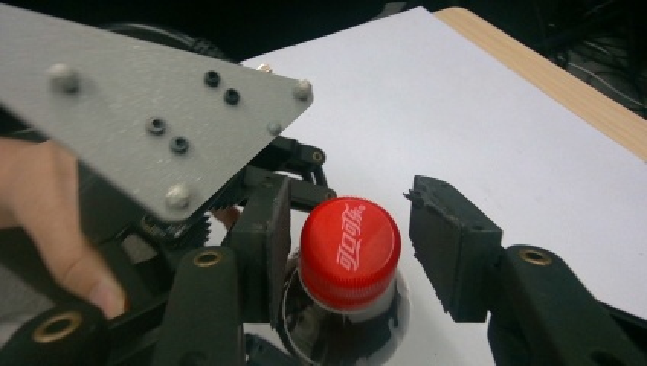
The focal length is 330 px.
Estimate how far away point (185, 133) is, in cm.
7.2
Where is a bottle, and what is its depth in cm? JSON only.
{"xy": [342, 325], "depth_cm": 12.7}
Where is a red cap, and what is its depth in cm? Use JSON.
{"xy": [351, 244], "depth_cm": 8.5}
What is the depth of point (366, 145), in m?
0.385
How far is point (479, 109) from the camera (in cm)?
41.8
